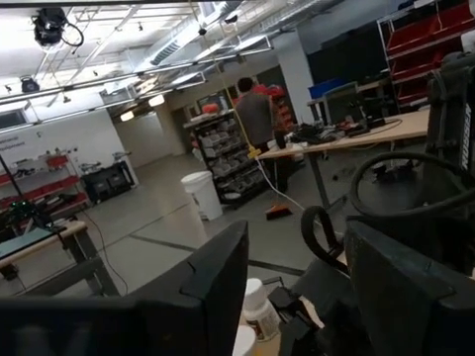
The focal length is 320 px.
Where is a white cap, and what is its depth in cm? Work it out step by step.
Pixel: (254, 291)
Edge pixels: (253, 310), (258, 279)
Span in the image = √((258 − 253)² + (310 − 279)²) = 31 px
Physical span ≈ 3.6 cm
Distance = focal length × physical span ÷ span in the image = 320 × 3.6 ÷ 31 = 37.2 cm
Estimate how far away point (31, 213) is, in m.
2.444
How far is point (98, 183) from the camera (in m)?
5.082
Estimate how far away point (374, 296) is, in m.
0.084
